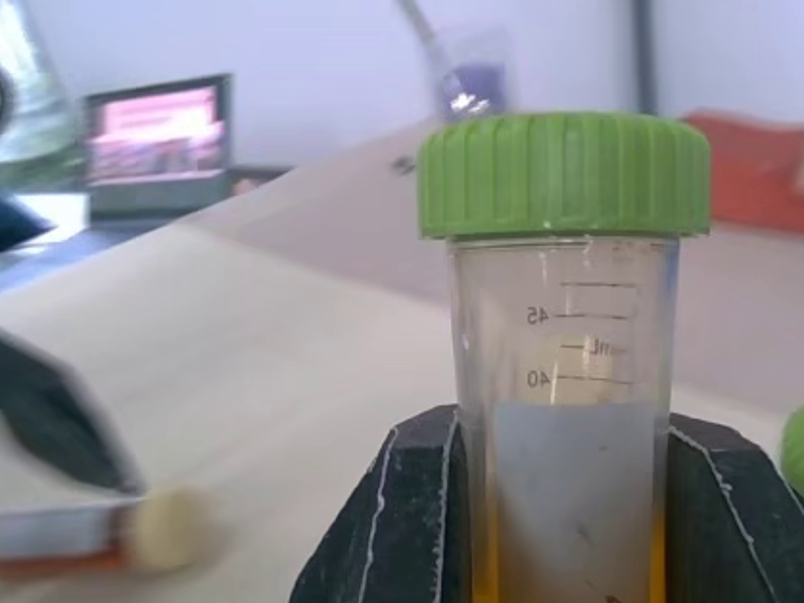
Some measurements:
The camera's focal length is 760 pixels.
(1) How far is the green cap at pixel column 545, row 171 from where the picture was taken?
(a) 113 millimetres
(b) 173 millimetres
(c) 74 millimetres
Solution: c
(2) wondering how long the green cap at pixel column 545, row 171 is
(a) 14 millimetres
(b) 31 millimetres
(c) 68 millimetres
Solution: b
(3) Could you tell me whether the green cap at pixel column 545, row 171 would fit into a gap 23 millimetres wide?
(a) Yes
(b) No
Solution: a
